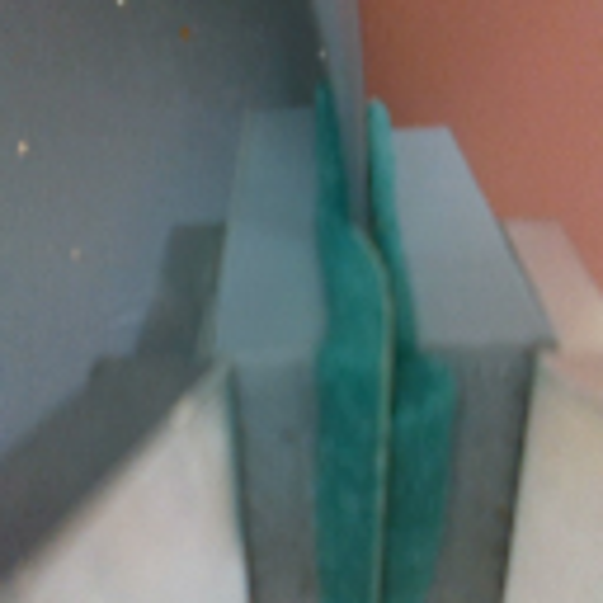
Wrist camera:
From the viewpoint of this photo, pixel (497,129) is 142 mm away.
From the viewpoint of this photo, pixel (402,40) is 134 mm away.
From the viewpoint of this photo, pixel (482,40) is 135 mm away.
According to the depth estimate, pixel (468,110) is 140 mm from the camera.
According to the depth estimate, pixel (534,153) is 144 mm from the camera.
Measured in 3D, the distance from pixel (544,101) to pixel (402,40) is 37 mm.
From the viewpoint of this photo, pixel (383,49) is 134 mm away.
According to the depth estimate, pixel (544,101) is 140 mm from the camera.
